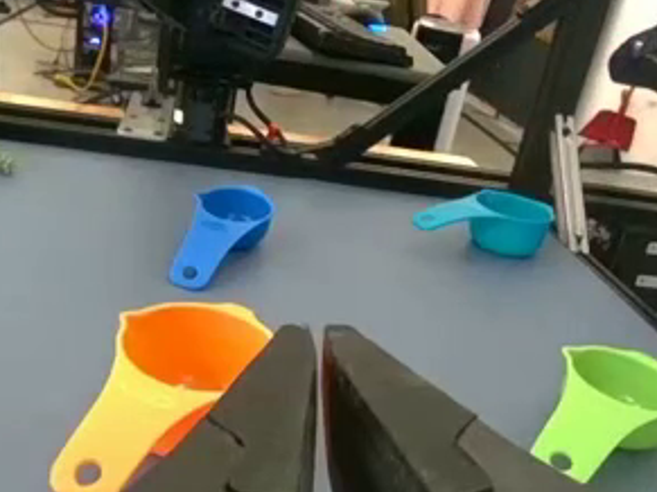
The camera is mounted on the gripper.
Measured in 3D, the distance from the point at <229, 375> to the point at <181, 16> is 0.29 m.
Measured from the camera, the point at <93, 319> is 0.43 m away.
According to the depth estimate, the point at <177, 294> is 0.48 m from the camera.
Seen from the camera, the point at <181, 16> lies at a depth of 0.53 m.
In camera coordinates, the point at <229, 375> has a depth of 0.38 m.
